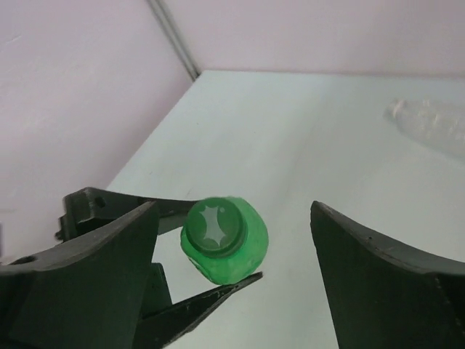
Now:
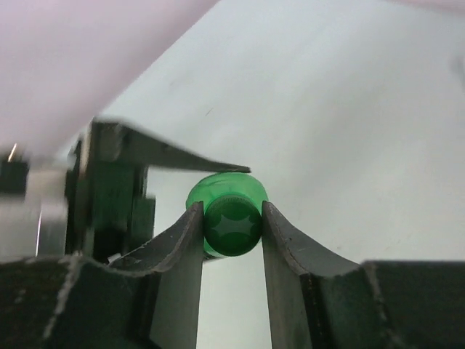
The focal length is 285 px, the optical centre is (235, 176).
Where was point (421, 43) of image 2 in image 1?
[357, 102]
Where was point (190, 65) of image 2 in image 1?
[166, 152]
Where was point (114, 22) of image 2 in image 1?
[93, 128]
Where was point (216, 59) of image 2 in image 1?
[188, 143]
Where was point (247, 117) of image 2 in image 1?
[225, 189]
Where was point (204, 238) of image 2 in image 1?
on the gripper
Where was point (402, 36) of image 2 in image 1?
[341, 99]
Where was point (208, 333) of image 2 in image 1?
out of view
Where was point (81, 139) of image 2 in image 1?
moved
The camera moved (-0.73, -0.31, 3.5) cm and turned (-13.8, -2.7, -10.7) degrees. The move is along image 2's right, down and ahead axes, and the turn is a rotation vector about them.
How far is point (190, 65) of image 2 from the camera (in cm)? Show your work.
Match in image 1: (166, 152)
Lens distortion: small
Corrected for the turn = (166, 152) rotated by (13.8, 2.7, 10.7) degrees = (189, 69)
Parallax in y = 69 - 65 = 4 px, too small to triangulate
Depth by eye ≈ 63.7 cm
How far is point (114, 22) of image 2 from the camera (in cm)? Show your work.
Match in image 1: (93, 128)
Lens distortion: small
Corrected for the turn = (93, 128) rotated by (13.8, 2.7, 10.7) degrees = (117, 28)
Parallax in y = 28 - 22 = 6 px, too small to triangulate
Depth by eye ≈ 62.5 cm
